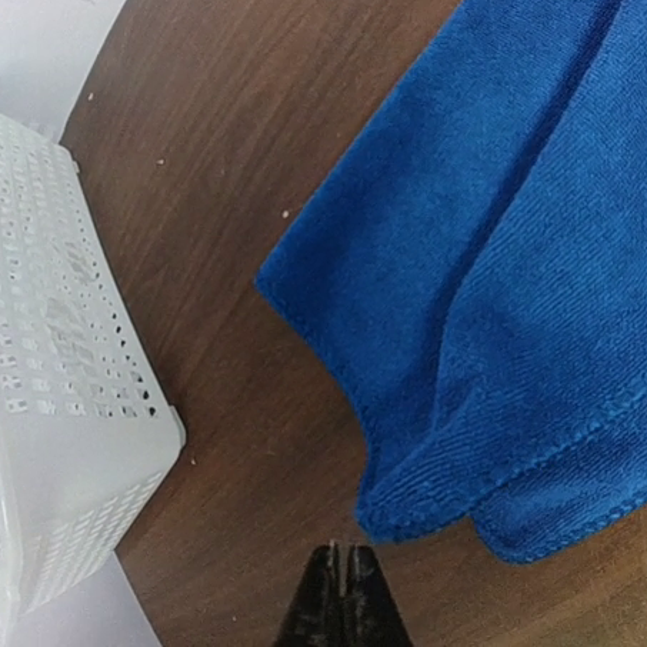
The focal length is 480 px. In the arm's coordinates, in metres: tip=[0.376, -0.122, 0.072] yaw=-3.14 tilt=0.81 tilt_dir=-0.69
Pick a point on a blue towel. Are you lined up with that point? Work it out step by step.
Blue towel: at (530, 269)
Spot straight below the gripper: (451, 505)
Error right in the picture ≈ 0.022 m
Error up in the picture ≈ 0.068 m
Picture right, in the arm's axes = (cos(yaw), sin(yaw)) = (cos(-3.14), sin(-3.14)) = (-1.000, -0.002)
Picture up, in the arm's axes = (-sin(yaw), cos(yaw)) = (0.002, -1.000)
Move = error right × picture right + error up × picture up = 0.022 × (-1.000, -0.002) + 0.068 × (0.002, -1.000) = (-0.022, -0.068) m
Target = tip + move = (0.376, -0.122) + (-0.022, -0.068) = (0.354, -0.190) m
Distance to move = √((-0.022)² + (-0.068)²) = 0.071 m
Lined up (within 0.02 m)? 0.071 ≥ 0.02, so no
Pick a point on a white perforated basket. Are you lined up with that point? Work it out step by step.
White perforated basket: at (60, 436)
Spot straight below the gripper: (451, 505)
Error right in the picture ≈ -0.120 m
Error up in the picture ≈ 0.012 m
Picture right, in the arm's axes = (cos(yaw), sin(yaw)) = (cos(-3.14), sin(-3.14)) = (-1.000, -0.002)
Picture up, in the arm's axes = (-sin(yaw), cos(yaw)) = (0.002, -1.000)
Move = error right × picture right + error up × picture up = -0.120 × (-1.000, -0.002) + 0.012 × (0.002, -1.000) = (0.120, -0.012) m
Target = tip + move = (0.376, -0.122) + (0.120, -0.012) = (0.496, -0.134) m
Distance to move = √(0.120² + (-0.012)²) = 0.121 m
Lined up (within 0.02 m)? 0.121 ≥ 0.02, so no
